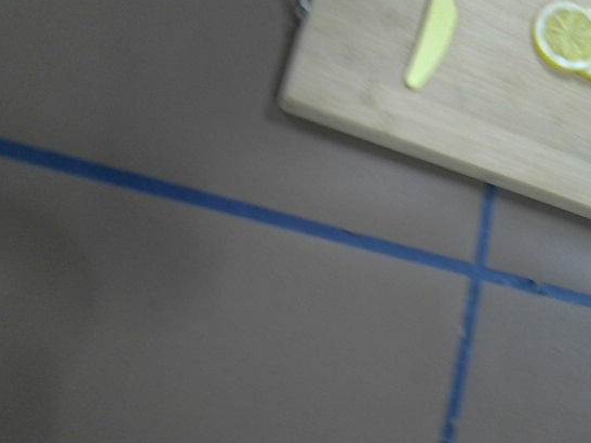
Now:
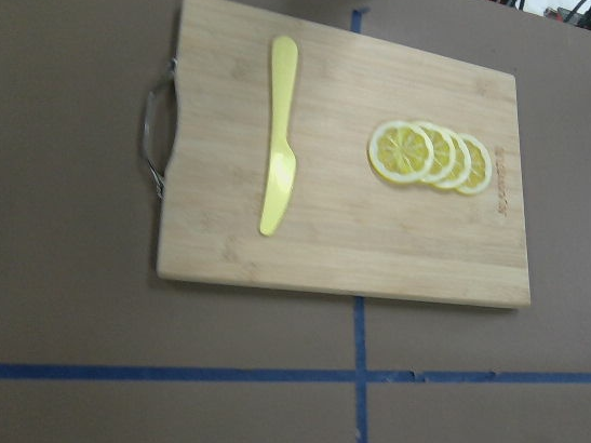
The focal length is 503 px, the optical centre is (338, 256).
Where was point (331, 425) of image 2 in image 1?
[438, 315]
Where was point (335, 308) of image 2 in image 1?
[464, 191]
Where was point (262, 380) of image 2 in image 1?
[375, 249]
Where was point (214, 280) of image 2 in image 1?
[347, 123]
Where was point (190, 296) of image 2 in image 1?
[315, 137]
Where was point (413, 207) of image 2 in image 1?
[568, 100]
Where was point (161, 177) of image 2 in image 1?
[306, 0]
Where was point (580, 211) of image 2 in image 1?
out of view
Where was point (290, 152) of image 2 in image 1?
[451, 7]
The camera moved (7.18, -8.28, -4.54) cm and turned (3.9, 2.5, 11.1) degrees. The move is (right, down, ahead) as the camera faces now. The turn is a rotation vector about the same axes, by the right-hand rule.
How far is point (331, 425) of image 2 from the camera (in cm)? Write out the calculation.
Match in image 1: (438, 315)
Lens distortion: small
Without the rotation = (438, 315) rotated by (-3.9, -2.5, -11.1) degrees = (429, 331)
Parallax in x = 429 − 331 = 98 px
Pixels from centre = 429 − 338 = 91 px
Depth = (focal length × move right − pixels from centre × move ahead) / parallax = (503 × 7.18 − 91 × (-4.54)) / 98 = (3611.54 − (-413.14)) / 98 = 4024.68 / 98 = 41.1 cm
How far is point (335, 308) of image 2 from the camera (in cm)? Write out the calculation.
Match in image 1: (464, 191)
Lens distortion: small
Without the rotation = (464, 191) rotated by (-3.9, -2.5, -11.1) degrees = (429, 205)
Parallax in y = 205 − 308 = -103 px
Pixels from centre = 205 − 256 = -51 px
Depth = (focal length × move down − pixels from centre × move ahead) / parallax = (503 × (-8.28) − (-51) × (-4.54)) / (-103) = (-4164.84 − 231.54) / (-103) = -4396.38 / (-103) = 42.7 cm
